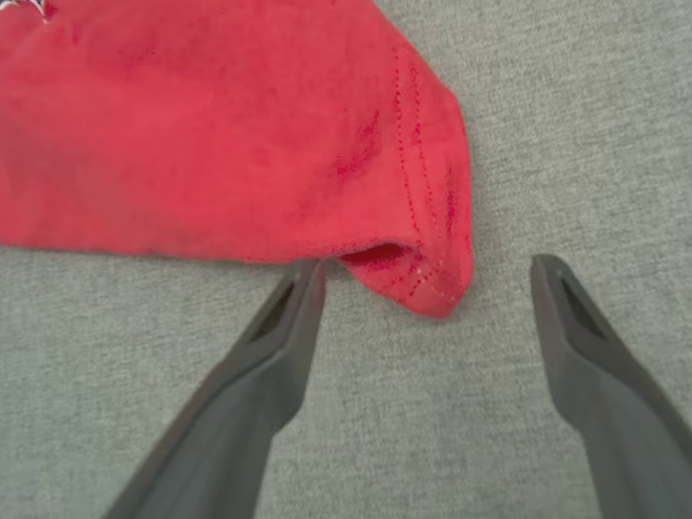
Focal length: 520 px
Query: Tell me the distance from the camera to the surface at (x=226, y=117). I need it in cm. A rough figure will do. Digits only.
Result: 14
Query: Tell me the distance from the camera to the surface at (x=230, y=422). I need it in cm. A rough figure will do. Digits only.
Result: 7
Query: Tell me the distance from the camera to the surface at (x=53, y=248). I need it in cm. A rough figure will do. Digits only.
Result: 19
